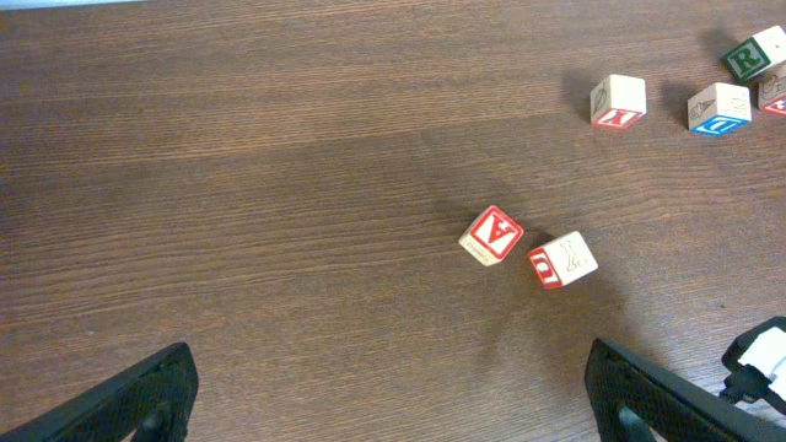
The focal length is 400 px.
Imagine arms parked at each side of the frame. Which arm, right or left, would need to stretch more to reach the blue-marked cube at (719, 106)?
Left
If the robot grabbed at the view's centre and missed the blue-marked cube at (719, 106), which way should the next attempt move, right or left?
Right
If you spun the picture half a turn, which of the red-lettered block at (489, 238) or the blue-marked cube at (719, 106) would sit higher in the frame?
The red-lettered block
